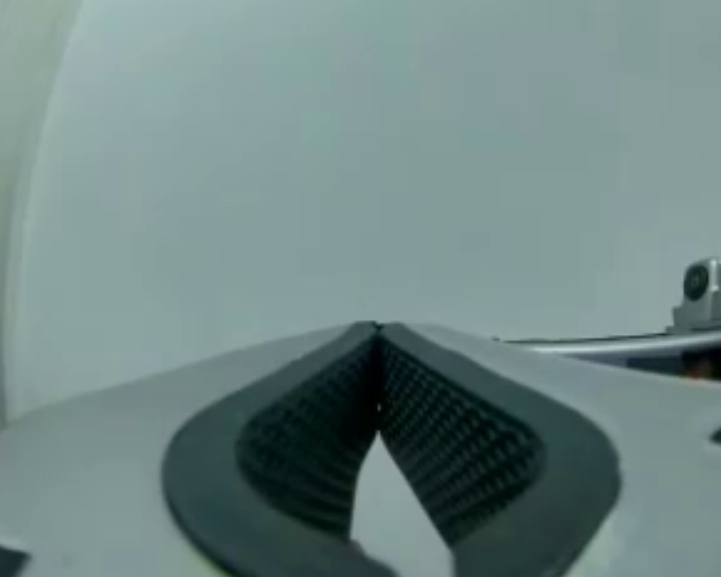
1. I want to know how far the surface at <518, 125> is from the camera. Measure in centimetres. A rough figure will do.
The surface at <518, 125> appears at a camera distance of 42 centimetres.
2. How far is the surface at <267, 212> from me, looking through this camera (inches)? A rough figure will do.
Looking through the camera, the surface at <267, 212> is about 20 inches away.
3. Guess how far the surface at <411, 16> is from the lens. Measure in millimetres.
The distance from the camera to the surface at <411, 16> is 425 millimetres.
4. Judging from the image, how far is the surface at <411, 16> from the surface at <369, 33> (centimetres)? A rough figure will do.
The surface at <411, 16> and the surface at <369, 33> are 7 centimetres apart.
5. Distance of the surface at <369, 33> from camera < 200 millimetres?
No.
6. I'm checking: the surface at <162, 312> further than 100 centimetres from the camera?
No.
